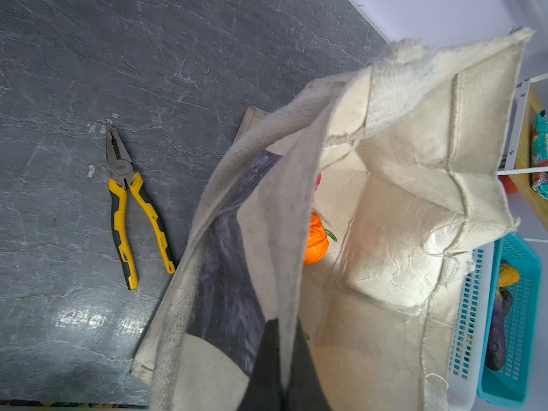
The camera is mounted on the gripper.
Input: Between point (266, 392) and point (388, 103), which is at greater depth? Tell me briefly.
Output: Probably point (388, 103).
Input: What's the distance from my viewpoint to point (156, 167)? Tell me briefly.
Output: Approximately 11.9 in.
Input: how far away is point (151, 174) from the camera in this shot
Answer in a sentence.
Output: The depth is 11.8 in.
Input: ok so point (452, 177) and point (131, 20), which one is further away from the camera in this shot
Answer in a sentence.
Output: Point (131, 20) sits farther back.
